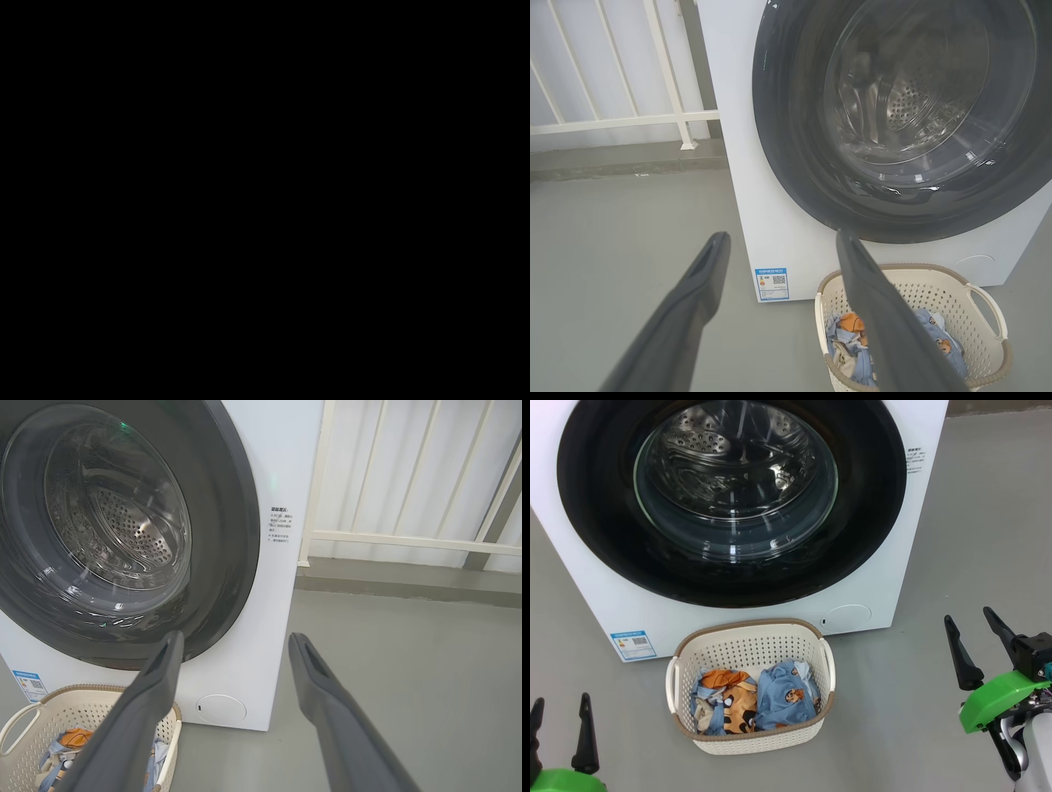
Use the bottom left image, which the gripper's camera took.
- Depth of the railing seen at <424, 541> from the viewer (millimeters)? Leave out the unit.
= 1286
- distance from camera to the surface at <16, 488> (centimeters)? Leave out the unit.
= 34.9
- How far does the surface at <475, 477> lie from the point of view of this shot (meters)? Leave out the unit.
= 1.190
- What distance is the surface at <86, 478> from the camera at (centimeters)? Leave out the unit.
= 37.8
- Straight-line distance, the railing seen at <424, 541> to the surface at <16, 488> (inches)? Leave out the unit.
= 56.3
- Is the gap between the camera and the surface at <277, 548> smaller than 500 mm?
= Yes.
